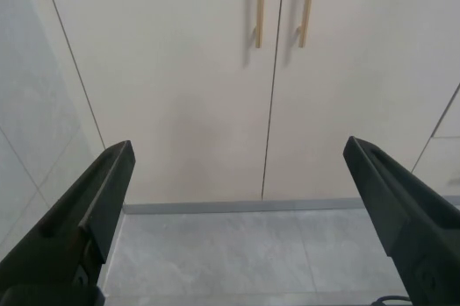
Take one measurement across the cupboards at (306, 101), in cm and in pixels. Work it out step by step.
Real span ≈ 75.4 cm
Opposite edges: (90, 101), (448, 101)
Span in pixels = 448 - 90 = 358 px
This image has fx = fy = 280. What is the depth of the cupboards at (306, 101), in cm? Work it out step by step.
Depth = focal length × real span / span in pixels = 280 × 75.4 / 358 = 59.0 cm
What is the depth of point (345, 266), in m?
0.754
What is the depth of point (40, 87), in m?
0.479
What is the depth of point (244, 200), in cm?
78.6
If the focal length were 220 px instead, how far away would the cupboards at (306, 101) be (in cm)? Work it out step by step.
Depth = focal length × real span / span in pixels = 220 × 75.4 / 358 = 46.3 cm
